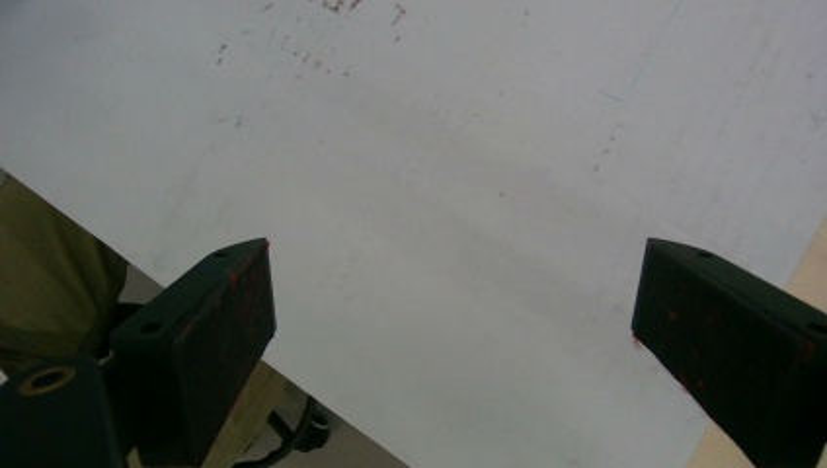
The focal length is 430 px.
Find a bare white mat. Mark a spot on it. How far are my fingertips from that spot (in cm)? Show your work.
Where the fingertips would meet: pixel (446, 258), depth ≈ 11.2 cm
Bare white mat: pixel (459, 195), depth ≈ 27.7 cm
Ahead = object depth - fingertip depth = 27.7 - 11.2 = 16.5 cm
Right of the fingertips ≈ 2.2 cm
Down from the fingertips ≈ -3.1 cm
Distance = sqrt(ahead^2 + right^2 + down^2) = sqrt(16.5^2 + 2.2^2 + (-3.1)^2) = 16.9 cm
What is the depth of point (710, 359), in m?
0.08
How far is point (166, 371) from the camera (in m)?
0.06
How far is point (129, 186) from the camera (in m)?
0.32
